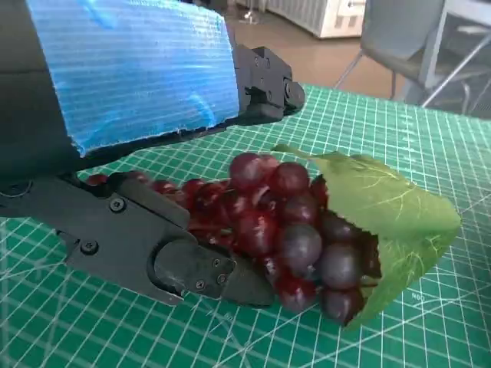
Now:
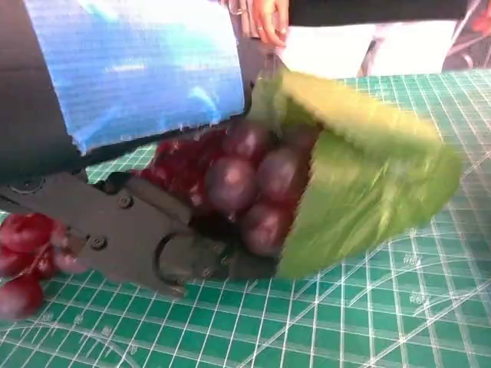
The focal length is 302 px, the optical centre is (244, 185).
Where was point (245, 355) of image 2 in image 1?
[294, 313]
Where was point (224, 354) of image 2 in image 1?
[277, 310]
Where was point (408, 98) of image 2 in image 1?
[425, 129]
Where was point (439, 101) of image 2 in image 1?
[450, 139]
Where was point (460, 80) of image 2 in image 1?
[469, 123]
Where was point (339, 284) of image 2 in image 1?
hidden
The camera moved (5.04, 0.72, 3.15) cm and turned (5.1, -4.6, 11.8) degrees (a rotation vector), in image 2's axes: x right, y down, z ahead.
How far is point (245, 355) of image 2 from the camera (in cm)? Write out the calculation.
Same point in image 1: (294, 313)
Lens distortion: small
With the camera's turn undone = (294, 313) rotated by (-5.1, 4.6, -11.8) degrees = (352, 332)
Disparity in x = 352 - 245 = 107 px
Pixels from centre = 352 - 244 = 108 px
Depth = (focal length × move right - pixels from centre × move ahead) / disparity = (302 × 5.04 - 108 × 3.15) / 107 = (1522.08 - 340.2) / 107 = 1181.88 / 107 = 11.0 cm
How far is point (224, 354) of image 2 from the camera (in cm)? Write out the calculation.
Same point in image 1: (277, 310)
Lens distortion: small
With the camera's turn undone = (277, 310) rotated by (-5.1, 4.6, -11.8) degrees = (333, 332)
Disparity in x = 333 - 224 = 109 px
Pixels from centre = 333 - 244 = 89 px
Depth = (focal length × move right - pixels from centre × move ahead) / disparity = (302 × 5.04 - 89 × 3.15) / 109 = (1522.08 - 280.35) / 109 = 1241.73 / 109 = 11.4 cm
